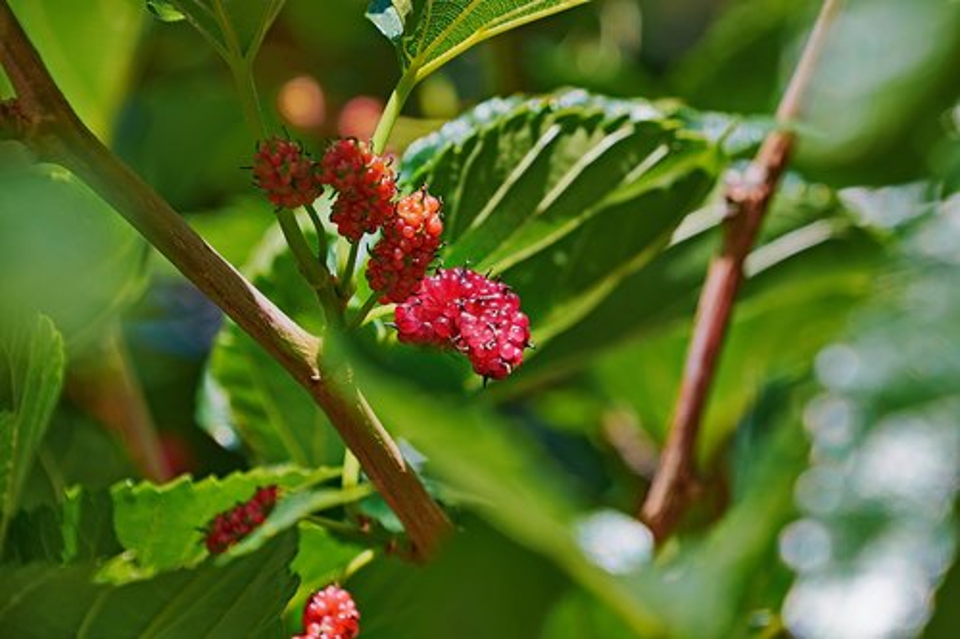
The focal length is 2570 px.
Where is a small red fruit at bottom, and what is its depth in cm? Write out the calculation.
Location: (239, 520)
Edge pixels: (208, 545), (277, 490)
Size in pixels = sqrt((277 - 208)^2 + (545 - 490)^2) = 88 px
Actual size ≈ 1.4 cm
Depth = focal length * actual size / size in pixels = 2570 * 1.4 / 88 = 40.9 cm
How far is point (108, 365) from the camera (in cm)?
61.9
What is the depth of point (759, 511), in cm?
35.6
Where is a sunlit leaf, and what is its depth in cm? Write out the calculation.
Location: (563, 196)
Edge pixels: (409, 185), (713, 181)
Size in pixels = sqrt((713 - 409)^2 + (185 - 181)^2) = 304 px
Actual size ≈ 5.5 cm
Depth = focal length * actual size / size in pixels = 2570 * 5.5 / 304 = 46.5 cm
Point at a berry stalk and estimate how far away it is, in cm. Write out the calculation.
Location: (310, 265)
Edge pixels: (281, 210), (338, 323)
Size in pixels = sqrt((338 - 281)^2 + (323 - 210)^2) = 127 px
Actual size ≈ 1.9 cm
Depth = focal length * actual size / size in pixels = 2570 * 1.9 / 127 = 38.4 cm
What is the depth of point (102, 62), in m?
0.600
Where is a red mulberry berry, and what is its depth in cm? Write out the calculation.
Location: (467, 321)
Edge pixels: (409, 298), (528, 344)
Size in pixels = sqrt((528 - 409)^2 + (344 - 298)^2) = 128 px
Actual size ≈ 1.9 cm
Depth = focal length * actual size / size in pixels = 2570 * 1.9 / 128 = 38.1 cm
